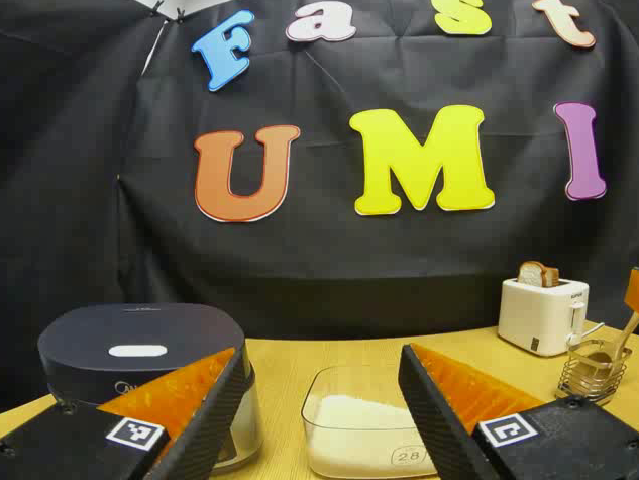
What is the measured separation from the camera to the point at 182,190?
2.794 ft

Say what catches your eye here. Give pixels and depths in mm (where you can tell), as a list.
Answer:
- rice cooker (138, 351)
- wooden spoon (627, 331)
- glossy white toaster (543, 313): 484 mm

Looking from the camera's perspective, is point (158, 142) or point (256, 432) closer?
point (256, 432)

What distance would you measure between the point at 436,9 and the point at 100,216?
1.25m

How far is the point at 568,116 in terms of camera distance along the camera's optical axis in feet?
1.88

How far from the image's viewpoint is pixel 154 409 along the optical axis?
0.09 m

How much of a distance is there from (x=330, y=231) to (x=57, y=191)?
811 mm

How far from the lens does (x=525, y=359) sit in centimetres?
49.6

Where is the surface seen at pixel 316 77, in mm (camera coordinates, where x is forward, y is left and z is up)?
(789, 11, 515)

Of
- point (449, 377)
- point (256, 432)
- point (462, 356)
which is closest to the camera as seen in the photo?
point (449, 377)

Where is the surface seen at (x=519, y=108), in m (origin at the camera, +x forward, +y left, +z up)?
(0.624, -0.503, 0.364)

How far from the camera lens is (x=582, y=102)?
55.6cm

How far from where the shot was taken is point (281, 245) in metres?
0.80

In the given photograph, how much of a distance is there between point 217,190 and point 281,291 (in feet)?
1.18

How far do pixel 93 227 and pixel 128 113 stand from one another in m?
0.46

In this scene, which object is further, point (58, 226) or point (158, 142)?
point (158, 142)

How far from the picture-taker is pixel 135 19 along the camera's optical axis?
0.78m

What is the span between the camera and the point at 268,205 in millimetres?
813
